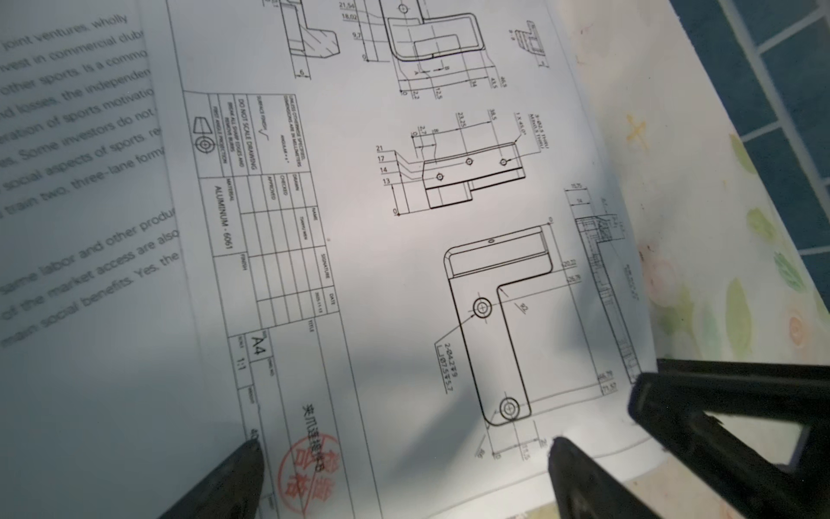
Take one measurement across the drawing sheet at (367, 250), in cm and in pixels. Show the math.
Real size ≈ 19.8 cm
Edges: (189, 281), (624, 207)
Apparent size = √((624 − 189)² + (281 − 207)²) = 441 px
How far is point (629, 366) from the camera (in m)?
0.135
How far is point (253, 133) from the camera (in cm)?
10.9
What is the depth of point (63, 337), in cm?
8.4
